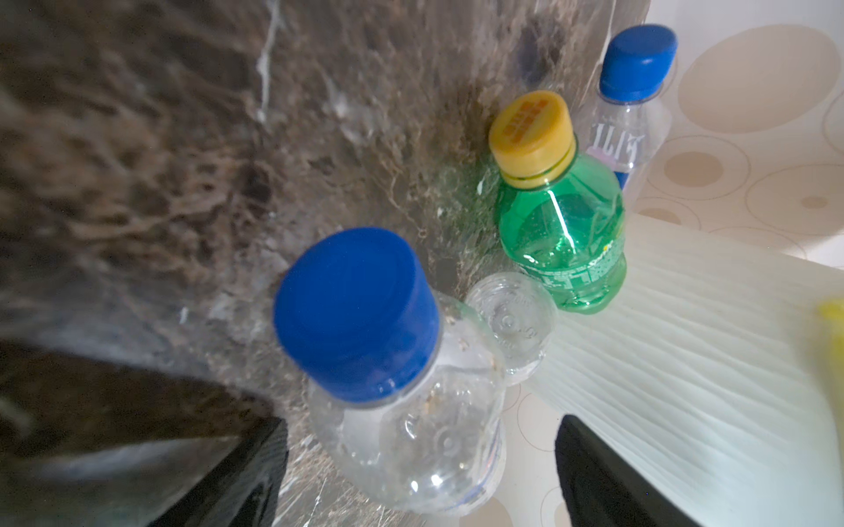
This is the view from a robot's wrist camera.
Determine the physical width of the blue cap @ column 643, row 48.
31 mm
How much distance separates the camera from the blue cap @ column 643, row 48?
145 mm
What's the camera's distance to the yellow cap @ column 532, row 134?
109 mm
